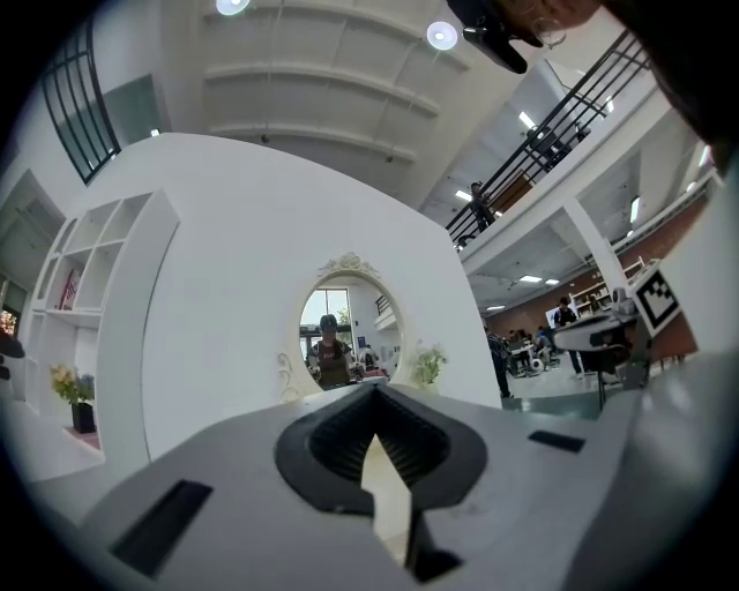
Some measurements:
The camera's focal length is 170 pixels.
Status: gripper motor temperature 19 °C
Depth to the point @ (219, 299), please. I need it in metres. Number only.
0.59

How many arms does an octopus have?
Eight arms

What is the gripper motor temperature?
The gripper motor temperature is 19 °C.

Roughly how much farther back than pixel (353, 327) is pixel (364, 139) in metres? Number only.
2.91

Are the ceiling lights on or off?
The ceiling lights are on.

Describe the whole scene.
A gripper with dark jaws points toward a white wall with an ornate mirror, flanked by flowers and a white shelf unit. Behind the wall is a large indoor workspace with people, equipment and an upper level with dark railings. A person in a cap shows in the mirror.

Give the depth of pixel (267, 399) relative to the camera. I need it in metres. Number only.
0.51

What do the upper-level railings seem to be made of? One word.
Metal

